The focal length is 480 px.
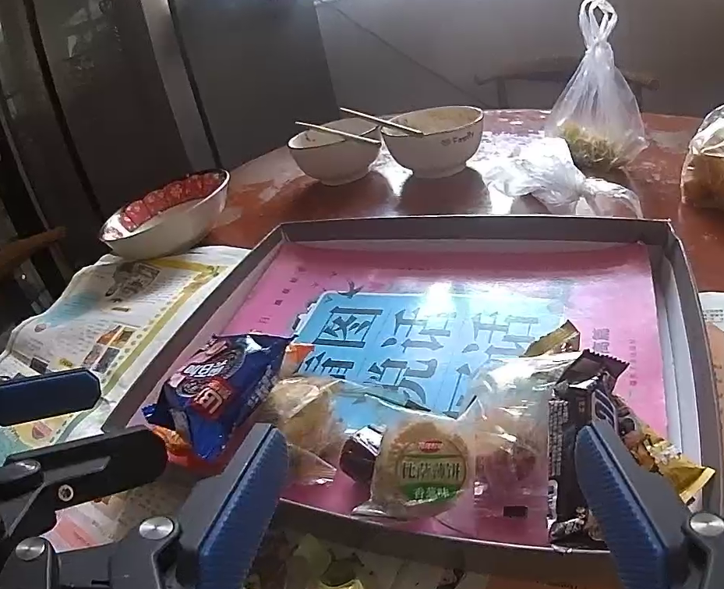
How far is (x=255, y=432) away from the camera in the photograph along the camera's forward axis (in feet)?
0.374

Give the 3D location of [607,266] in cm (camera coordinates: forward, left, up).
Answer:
(28.1, -15.8, 1.9)

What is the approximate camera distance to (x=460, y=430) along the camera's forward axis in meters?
0.173

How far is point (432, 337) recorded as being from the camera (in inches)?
11.03

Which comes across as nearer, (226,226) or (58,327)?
(58,327)

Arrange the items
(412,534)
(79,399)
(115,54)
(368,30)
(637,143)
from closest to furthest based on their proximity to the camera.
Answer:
(412,534) < (79,399) < (637,143) < (115,54) < (368,30)

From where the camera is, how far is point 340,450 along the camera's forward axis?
21.9cm

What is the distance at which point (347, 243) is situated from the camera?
0.382m

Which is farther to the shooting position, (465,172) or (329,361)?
(465,172)

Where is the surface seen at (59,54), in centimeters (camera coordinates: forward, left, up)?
(93.9, 80.6, 60.3)

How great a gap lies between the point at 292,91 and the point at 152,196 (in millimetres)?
764

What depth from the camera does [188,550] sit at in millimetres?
73

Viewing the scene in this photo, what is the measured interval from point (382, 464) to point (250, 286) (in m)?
0.226

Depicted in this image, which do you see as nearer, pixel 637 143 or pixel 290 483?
pixel 290 483

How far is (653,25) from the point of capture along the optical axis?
3.012 feet

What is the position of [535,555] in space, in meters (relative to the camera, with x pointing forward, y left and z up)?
(0.138, -0.056, -0.089)

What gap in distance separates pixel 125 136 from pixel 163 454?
1.078 meters

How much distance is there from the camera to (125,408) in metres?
0.259

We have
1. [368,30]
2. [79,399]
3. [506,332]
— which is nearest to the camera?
[79,399]

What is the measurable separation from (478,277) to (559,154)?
0.458 feet

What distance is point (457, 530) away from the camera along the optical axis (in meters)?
0.168

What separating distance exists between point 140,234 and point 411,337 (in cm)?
34.1

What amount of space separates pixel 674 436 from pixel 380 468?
13.5 cm
